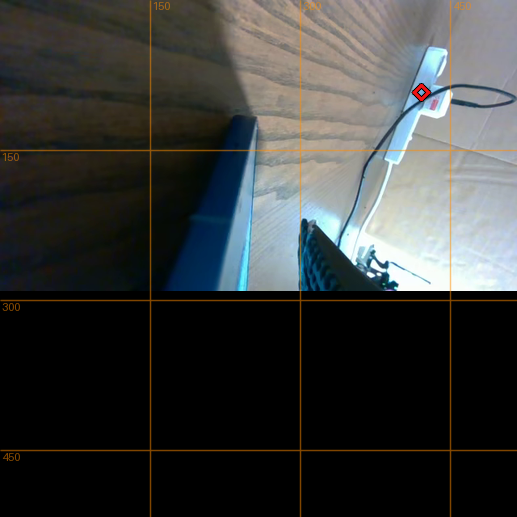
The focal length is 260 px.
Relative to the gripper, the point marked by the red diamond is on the right.
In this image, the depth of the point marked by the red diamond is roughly 429 mm.
